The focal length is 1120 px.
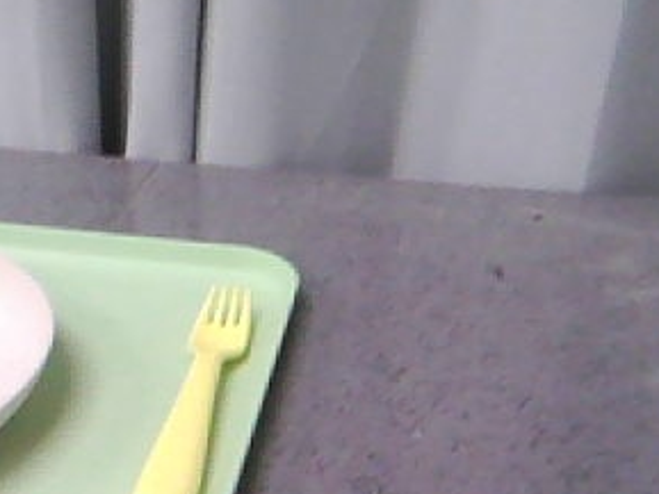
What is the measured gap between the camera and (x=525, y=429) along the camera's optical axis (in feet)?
1.465

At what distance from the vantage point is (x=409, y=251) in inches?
23.06

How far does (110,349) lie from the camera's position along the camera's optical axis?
479mm

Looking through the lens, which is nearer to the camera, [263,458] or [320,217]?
[263,458]

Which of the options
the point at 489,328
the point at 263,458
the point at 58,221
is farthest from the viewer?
the point at 58,221

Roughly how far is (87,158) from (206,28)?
4.23 inches

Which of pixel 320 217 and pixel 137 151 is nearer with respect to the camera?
pixel 320 217

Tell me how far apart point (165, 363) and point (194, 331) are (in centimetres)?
2.2

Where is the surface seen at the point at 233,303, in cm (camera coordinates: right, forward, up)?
(-4.4, 51.6, -2.6)

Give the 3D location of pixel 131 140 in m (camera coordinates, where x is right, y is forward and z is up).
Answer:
(-0.123, 0.691, 0.067)

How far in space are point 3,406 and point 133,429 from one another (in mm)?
58

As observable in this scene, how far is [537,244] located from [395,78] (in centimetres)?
14.3

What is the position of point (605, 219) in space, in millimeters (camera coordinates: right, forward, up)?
(148, 632, 14)

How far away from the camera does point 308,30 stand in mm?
655

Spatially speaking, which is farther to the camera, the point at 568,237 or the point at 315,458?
the point at 568,237

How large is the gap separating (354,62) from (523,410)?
0.924 feet

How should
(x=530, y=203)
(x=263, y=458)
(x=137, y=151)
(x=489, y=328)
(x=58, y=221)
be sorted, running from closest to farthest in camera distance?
(x=263, y=458)
(x=489, y=328)
(x=58, y=221)
(x=530, y=203)
(x=137, y=151)

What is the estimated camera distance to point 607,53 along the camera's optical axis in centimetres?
63.6

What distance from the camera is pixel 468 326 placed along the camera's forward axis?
1.700 ft

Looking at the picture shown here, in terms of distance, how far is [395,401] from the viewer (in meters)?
0.458

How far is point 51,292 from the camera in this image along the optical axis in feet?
1.713

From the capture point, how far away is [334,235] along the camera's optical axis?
598mm

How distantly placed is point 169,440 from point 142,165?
0.297m
